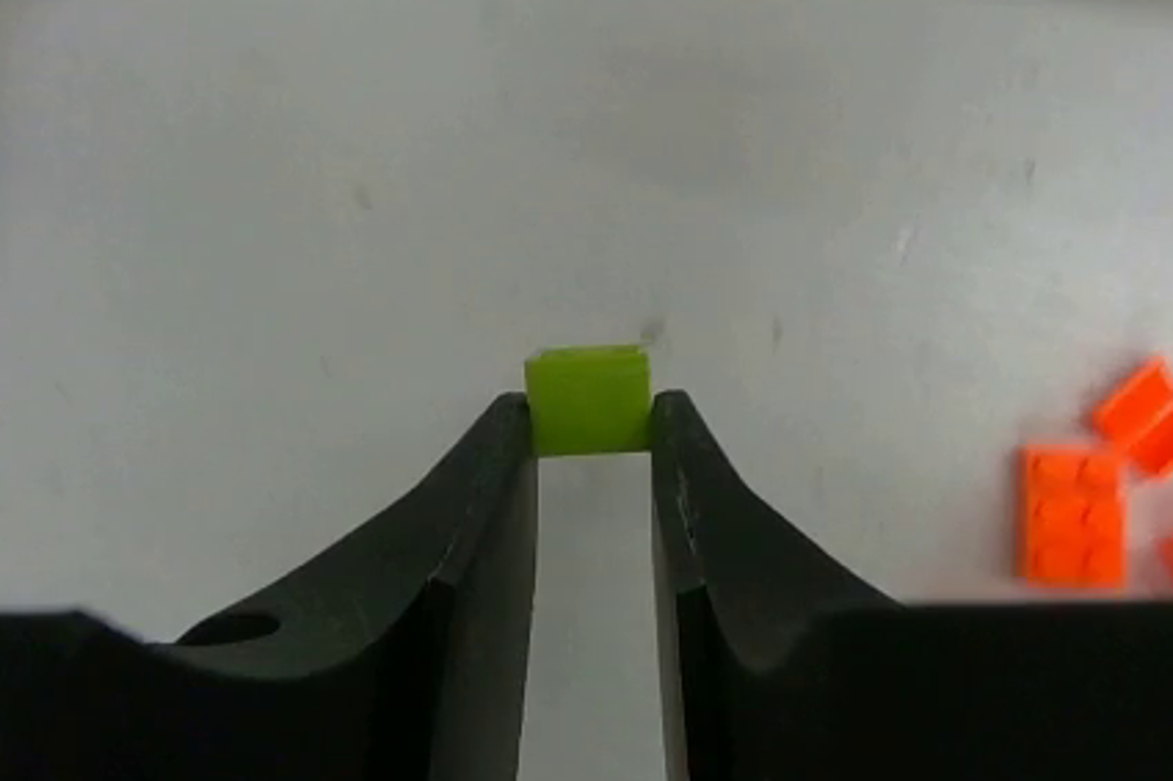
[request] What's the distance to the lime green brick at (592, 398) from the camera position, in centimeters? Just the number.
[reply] 13.7
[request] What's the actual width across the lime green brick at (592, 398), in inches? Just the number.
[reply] 0.6
